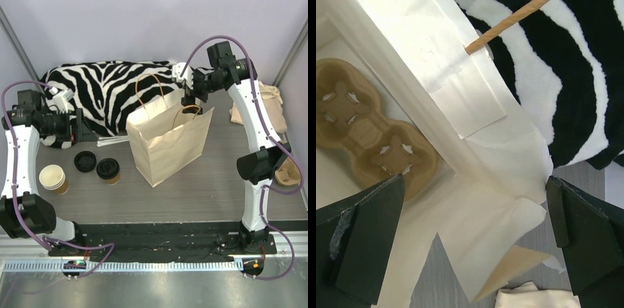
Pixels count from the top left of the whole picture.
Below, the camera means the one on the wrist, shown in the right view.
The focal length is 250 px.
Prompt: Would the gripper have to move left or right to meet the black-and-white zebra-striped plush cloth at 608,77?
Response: I'm going with right.

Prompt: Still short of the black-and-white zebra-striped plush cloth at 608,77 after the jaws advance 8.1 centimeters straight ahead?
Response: yes

